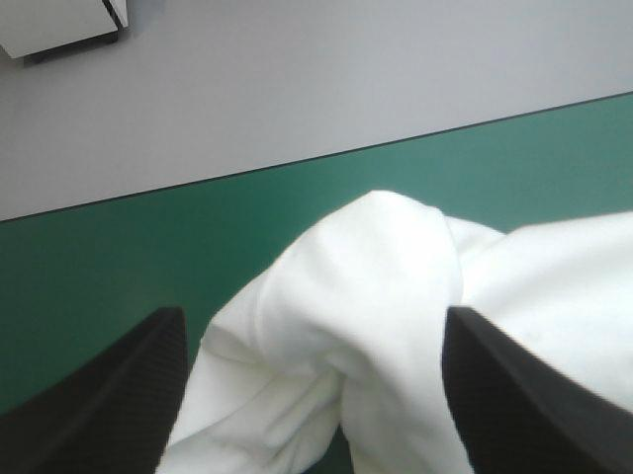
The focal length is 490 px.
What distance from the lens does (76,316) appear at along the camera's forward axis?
0.924ft

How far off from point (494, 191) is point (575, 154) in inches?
2.16

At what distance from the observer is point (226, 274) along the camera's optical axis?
284 millimetres

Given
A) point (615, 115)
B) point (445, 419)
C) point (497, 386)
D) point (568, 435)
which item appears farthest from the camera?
point (615, 115)

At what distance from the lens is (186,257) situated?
0.293 meters

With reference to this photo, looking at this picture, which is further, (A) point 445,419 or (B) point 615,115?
(B) point 615,115

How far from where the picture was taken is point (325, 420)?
222 millimetres

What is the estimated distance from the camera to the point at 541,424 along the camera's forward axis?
7.4 centimetres

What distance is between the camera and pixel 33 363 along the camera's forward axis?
270 mm

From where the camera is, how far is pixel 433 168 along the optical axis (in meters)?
0.303

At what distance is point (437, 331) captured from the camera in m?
0.179

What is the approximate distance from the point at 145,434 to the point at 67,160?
29.7 cm

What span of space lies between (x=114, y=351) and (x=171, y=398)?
0.89 inches

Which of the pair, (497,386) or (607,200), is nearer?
(497,386)

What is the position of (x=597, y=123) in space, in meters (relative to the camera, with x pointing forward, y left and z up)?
(0.304, -0.176, 0.055)

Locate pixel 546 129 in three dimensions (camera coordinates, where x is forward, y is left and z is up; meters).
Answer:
(0.307, -0.146, 0.052)

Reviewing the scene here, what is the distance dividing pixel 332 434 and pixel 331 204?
130 millimetres

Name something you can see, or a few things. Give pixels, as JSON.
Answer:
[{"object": "T-shirt", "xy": [367, 295]}]
